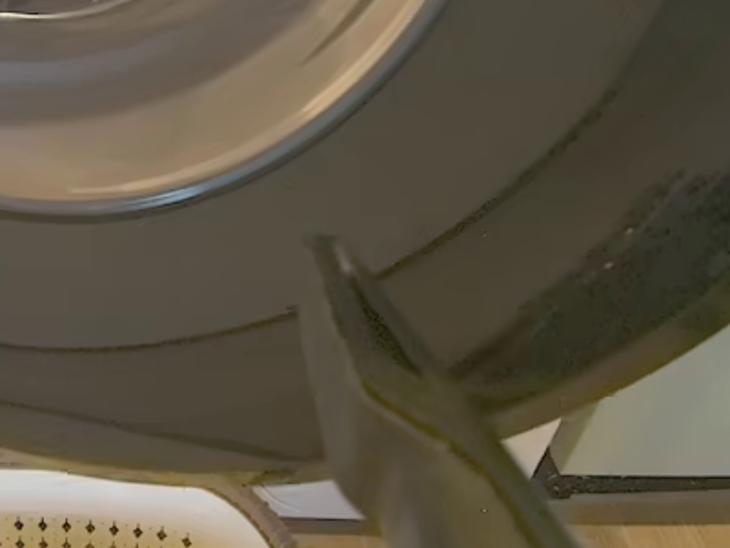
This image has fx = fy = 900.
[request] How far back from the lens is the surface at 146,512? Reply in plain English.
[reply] About 46 cm from the camera.
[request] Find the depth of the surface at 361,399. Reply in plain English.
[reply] Maybe 9 cm.
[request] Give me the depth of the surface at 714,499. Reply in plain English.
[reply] It's about 70 cm away.
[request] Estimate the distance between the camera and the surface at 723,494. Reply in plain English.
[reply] Depth: 69 cm.
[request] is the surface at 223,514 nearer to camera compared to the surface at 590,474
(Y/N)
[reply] Y
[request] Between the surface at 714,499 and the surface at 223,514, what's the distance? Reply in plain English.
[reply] My estimate is 39 cm.
